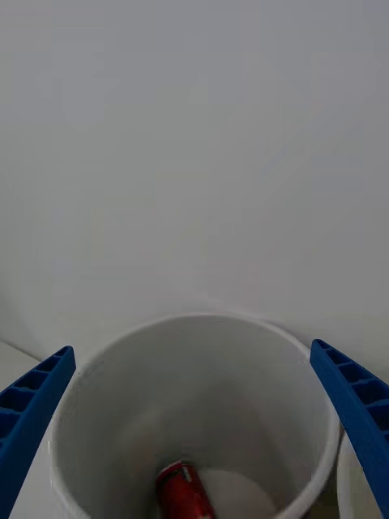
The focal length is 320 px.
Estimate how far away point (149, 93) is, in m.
0.274
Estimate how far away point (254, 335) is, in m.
0.309
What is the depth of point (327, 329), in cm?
27.7
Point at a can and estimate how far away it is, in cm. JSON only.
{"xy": [184, 491], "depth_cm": 35.2}
